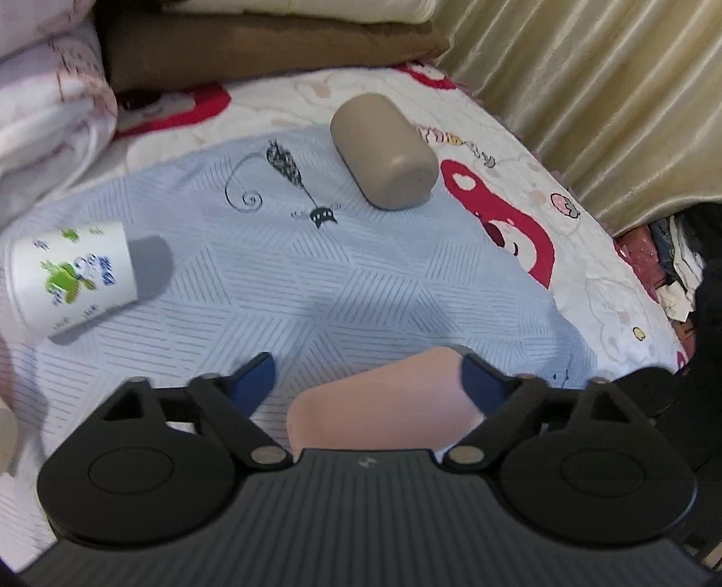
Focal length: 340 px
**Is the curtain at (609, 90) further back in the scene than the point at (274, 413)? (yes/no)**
Yes

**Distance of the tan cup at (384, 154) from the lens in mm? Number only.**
275

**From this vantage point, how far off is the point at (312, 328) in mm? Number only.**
230

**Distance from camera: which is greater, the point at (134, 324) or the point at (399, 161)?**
point at (399, 161)

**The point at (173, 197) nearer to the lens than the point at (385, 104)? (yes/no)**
Yes

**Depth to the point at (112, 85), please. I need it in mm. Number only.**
235

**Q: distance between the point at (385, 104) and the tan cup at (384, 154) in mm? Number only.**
68

